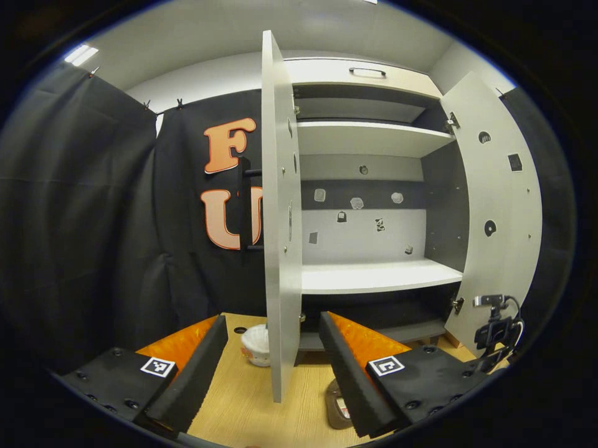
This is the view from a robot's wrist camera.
What's the camera's distance to the point at 160,95 (centimetres)?
92.0
Which sits closer to the camera, the point at 367,264 or the point at 212,280, in this frame?
point at 367,264
Work out how far the point at 110,252 is from the camera's viewpoint. In centimetres, please.
53.3
What's the straight distance from the point at 212,280 over to the point at 367,264 (centimetres)?
73.5
